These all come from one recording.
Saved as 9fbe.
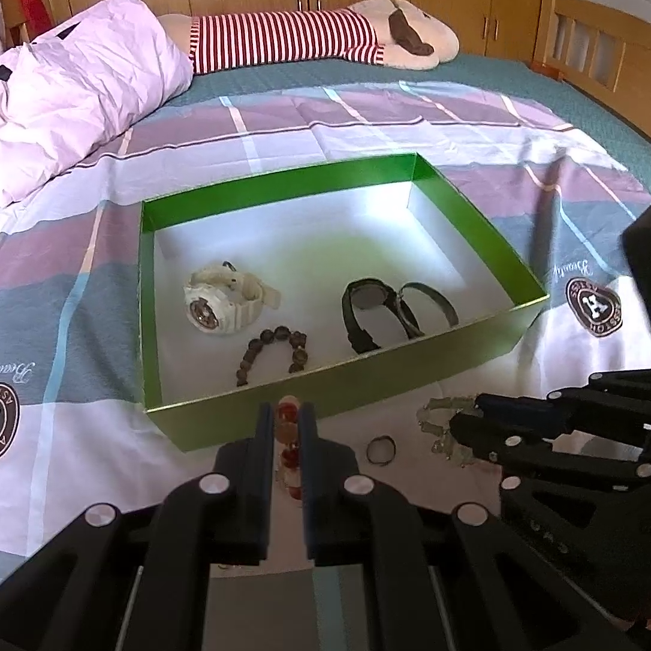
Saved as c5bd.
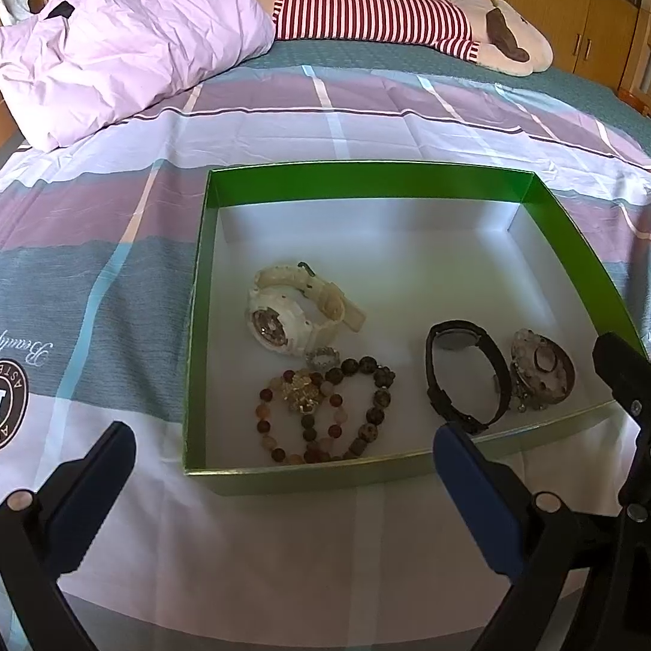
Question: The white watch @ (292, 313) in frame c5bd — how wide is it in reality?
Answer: It measures about 6.6 cm.

